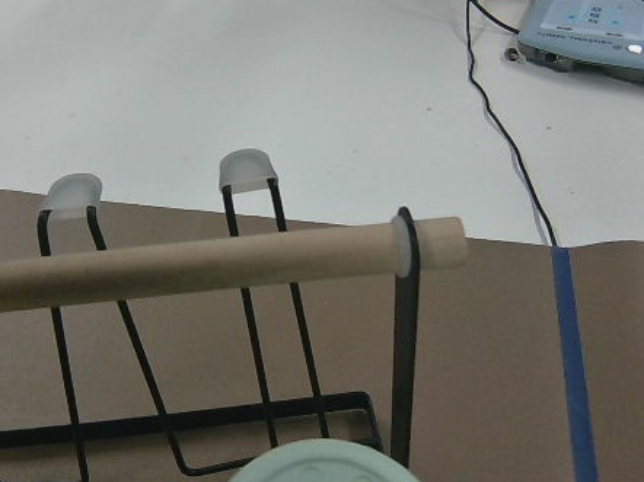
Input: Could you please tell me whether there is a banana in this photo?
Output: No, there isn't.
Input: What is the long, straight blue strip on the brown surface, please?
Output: It looks like blue tape.
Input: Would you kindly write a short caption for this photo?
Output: Wooden dowel on a black wire rack
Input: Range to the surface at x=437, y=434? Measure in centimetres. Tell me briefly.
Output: I'd say 33.7 cm.
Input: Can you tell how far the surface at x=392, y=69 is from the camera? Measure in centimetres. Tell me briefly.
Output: The camera is 80.8 cm from the surface at x=392, y=69.
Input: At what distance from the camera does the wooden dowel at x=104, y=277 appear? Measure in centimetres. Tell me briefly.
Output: The depth is 17.7 cm.
